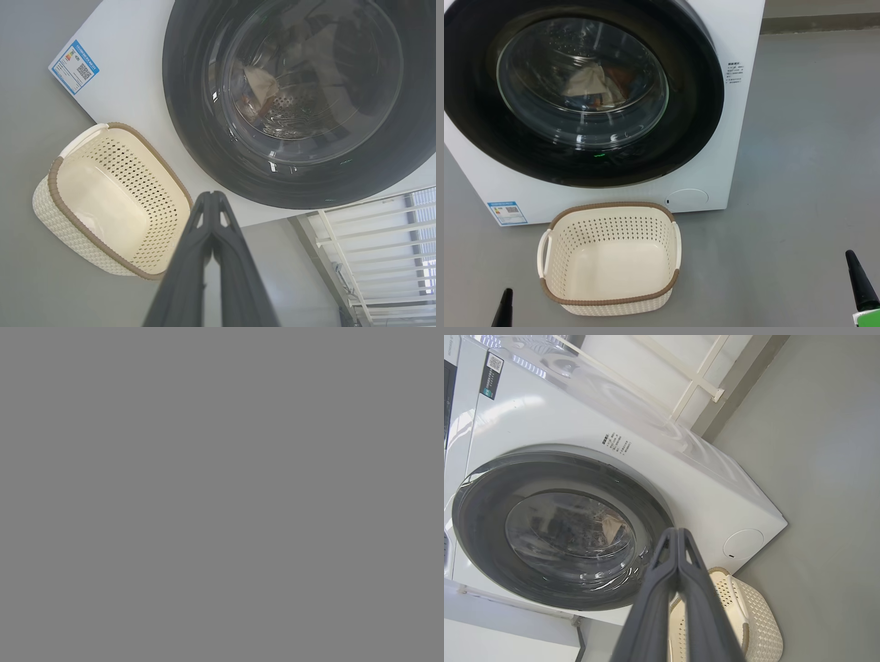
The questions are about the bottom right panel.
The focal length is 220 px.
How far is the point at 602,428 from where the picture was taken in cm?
38.3

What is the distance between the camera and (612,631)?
1.200m

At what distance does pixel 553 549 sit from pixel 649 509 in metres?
0.338

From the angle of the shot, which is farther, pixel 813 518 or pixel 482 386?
pixel 813 518

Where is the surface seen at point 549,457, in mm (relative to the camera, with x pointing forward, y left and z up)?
(361, 181, 66)

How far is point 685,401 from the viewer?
1069mm

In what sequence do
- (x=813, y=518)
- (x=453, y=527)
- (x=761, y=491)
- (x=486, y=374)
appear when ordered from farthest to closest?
(x=761, y=491) > (x=813, y=518) > (x=453, y=527) > (x=486, y=374)

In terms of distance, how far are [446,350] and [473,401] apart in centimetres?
7.6

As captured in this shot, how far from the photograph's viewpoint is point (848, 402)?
1.774ft

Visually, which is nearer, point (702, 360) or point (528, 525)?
point (528, 525)

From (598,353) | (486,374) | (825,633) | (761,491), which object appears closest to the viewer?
(486,374)

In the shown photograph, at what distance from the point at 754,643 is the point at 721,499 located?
268 millimetres

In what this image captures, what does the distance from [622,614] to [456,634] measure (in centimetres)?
153.9

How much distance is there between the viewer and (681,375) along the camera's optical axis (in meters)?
1.053

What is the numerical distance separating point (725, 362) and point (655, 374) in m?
0.381

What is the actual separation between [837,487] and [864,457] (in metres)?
0.079

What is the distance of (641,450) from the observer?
0.405m

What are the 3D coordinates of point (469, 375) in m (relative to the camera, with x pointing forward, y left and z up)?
(0.335, 0.296, 0.188)

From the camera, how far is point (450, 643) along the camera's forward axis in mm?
1426

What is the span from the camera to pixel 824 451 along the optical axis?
547mm

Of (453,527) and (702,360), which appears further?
(702,360)

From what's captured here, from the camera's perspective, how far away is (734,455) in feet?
3.060

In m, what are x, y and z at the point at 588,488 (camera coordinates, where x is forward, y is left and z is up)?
(0.403, 0.132, 0.018)
